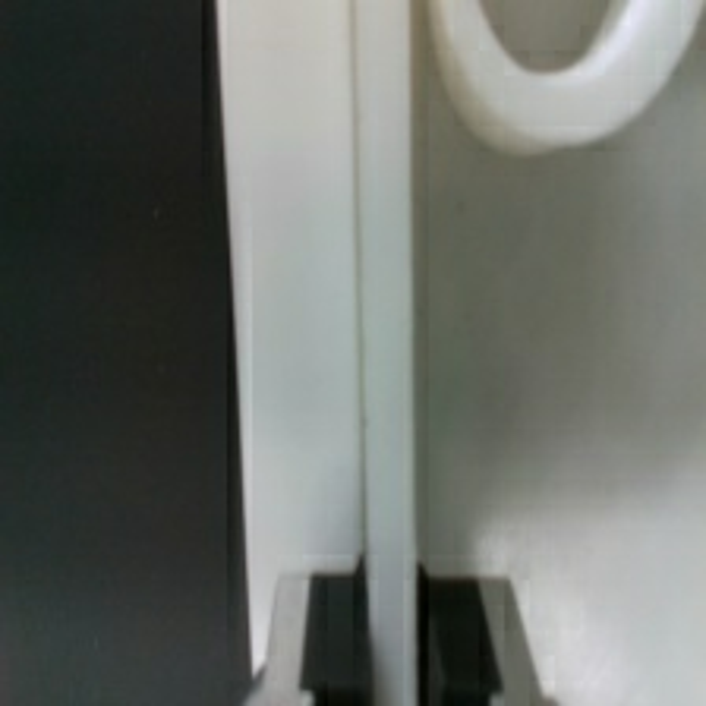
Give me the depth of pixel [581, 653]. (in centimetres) About 8.0 cm.
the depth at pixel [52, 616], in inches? About 5.1 in.
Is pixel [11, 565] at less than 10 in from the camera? Yes.
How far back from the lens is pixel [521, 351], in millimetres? About 78 mm.
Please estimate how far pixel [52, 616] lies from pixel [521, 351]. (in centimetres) About 12.3 cm.
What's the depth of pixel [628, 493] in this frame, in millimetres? About 77 mm.
